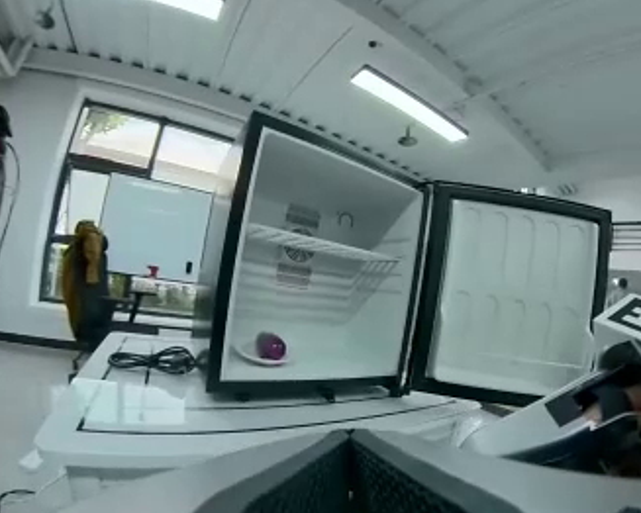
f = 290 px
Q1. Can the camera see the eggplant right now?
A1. yes

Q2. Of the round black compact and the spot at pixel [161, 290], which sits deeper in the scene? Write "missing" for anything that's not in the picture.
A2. missing

